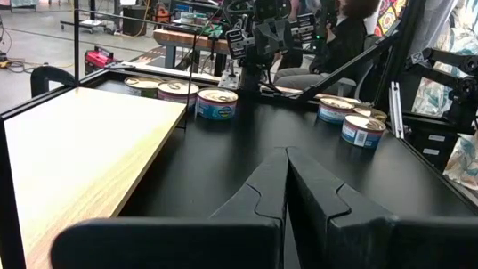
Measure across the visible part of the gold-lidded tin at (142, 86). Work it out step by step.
Real size ≈ 6.2 cm
Opposite edges: (127, 84), (157, 88)
Size in the image = sqrt((157 - 127)^2 + (88 - 84)^2) = 30 px
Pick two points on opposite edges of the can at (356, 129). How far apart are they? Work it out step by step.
Real size ≈ 7.9 cm
Opposite edges: (342, 126), (381, 136)
Size in the image = sqrt((381 - 342)^2 + (136 - 126)^2) = 40 px
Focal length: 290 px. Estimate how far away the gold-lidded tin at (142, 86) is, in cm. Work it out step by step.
Depth = focal length * real size / size in the image = 290 * 6.2 / 30 = 59.9 cm
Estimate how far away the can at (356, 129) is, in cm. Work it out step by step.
Depth = focal length * real size / size in the image = 290 * 7.9 / 40 = 57.3 cm
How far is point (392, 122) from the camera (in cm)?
71.7
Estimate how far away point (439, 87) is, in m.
2.973
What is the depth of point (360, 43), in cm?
203.7
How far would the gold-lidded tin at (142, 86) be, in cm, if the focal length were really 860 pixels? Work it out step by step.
Depth = focal length * real size / size in the image = 860 * 6.2 / 30 = 177.7 cm
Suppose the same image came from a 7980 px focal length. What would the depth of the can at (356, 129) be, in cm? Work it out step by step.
Depth = focal length * real size / size in the image = 7980 * 7.9 / 40 = 1576.0 cm
